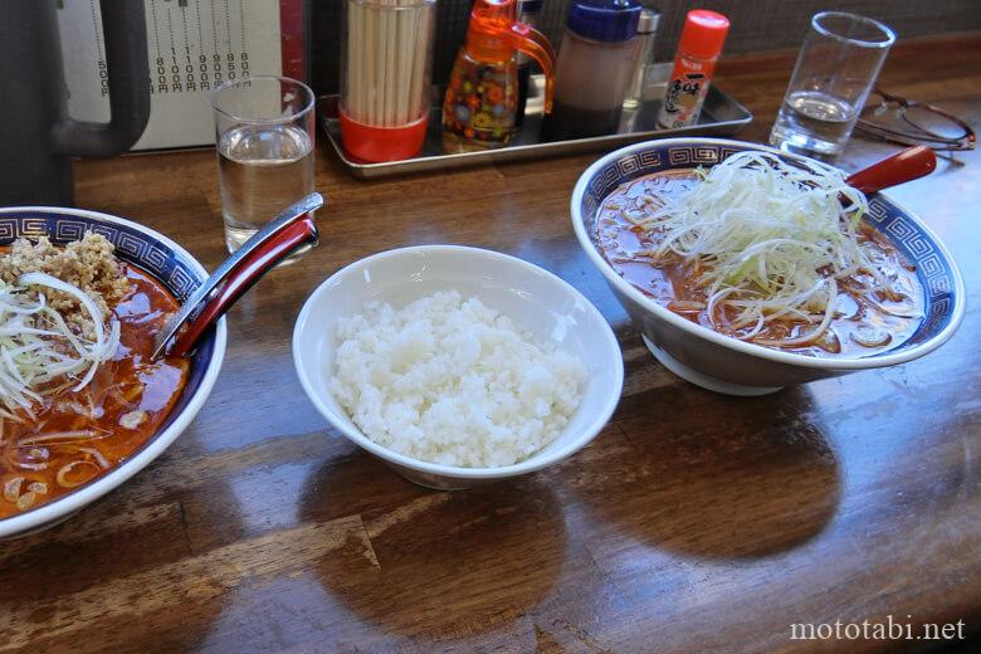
closer one? the white rice bowl near column 453, row 381 / the stainless steel tray near column 528, row 135
the white rice bowl
Straight-line distance, the eyeglasses near column 913, row 123 to the ramen bowl near column 736, row 354 (m)? A rough figure will do.
~0.40 metres
Length of the seasoning bottle near column 693, row 68 (m)? A rough figure will do.
~0.08 metres
What's farther from the viewpoint: the eyeglasses or the ramen bowl near column 736, row 354?
the eyeglasses
The length of the ramen bowl near column 736, row 354 is what (m)? A rough figure will do.
~0.20 metres
